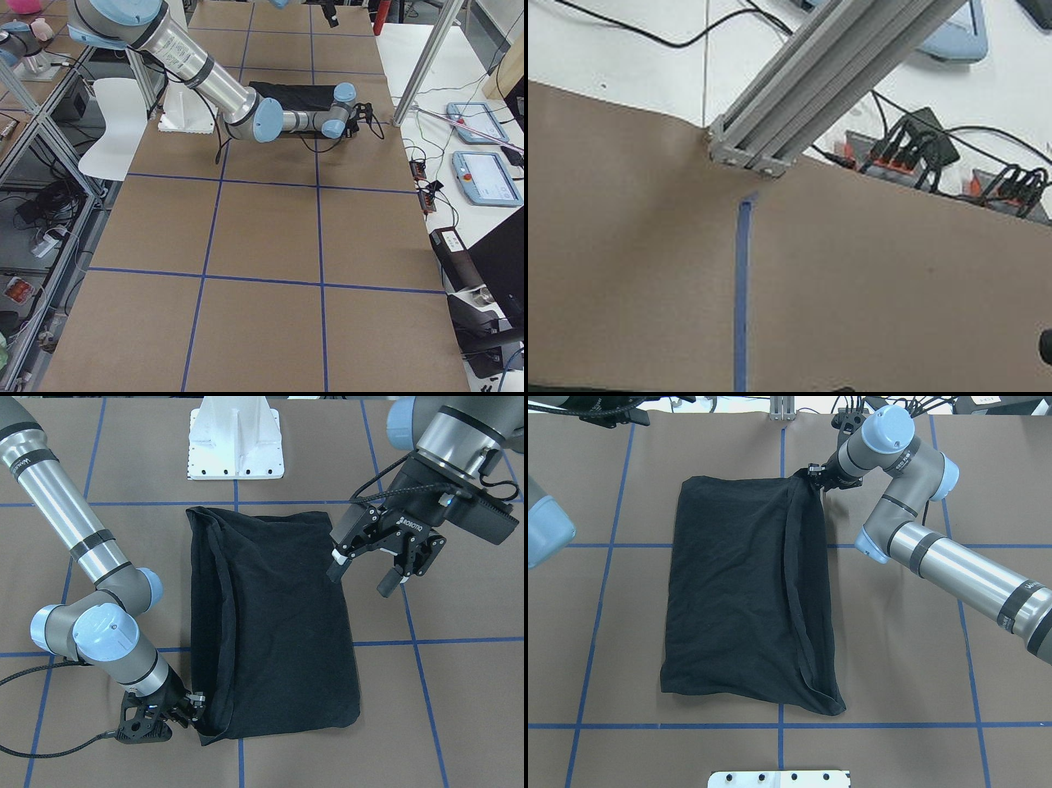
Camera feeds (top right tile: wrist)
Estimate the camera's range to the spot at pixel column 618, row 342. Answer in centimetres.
53.3 centimetres
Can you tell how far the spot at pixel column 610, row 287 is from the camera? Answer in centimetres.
54.7 centimetres
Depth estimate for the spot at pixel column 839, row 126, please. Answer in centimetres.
85.9 centimetres
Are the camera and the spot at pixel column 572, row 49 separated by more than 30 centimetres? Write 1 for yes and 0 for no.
1
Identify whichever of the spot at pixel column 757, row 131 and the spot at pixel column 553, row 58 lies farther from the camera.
the spot at pixel column 553, row 58
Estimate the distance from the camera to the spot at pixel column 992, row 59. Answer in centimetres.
106.4 centimetres
